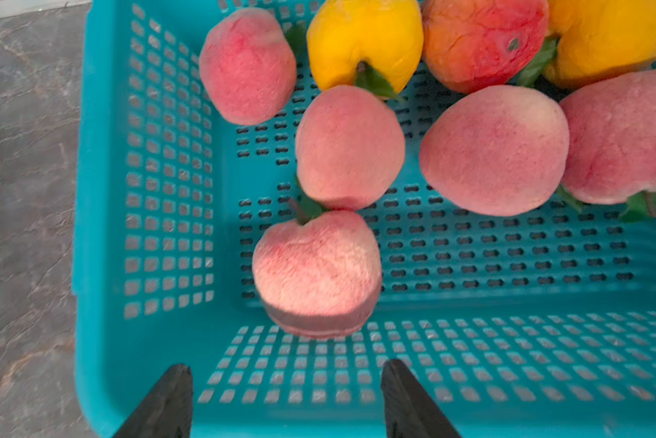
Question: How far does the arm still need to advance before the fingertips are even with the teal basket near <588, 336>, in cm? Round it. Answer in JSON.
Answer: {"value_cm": 7}

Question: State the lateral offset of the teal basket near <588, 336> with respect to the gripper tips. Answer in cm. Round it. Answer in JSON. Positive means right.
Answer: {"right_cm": 16}

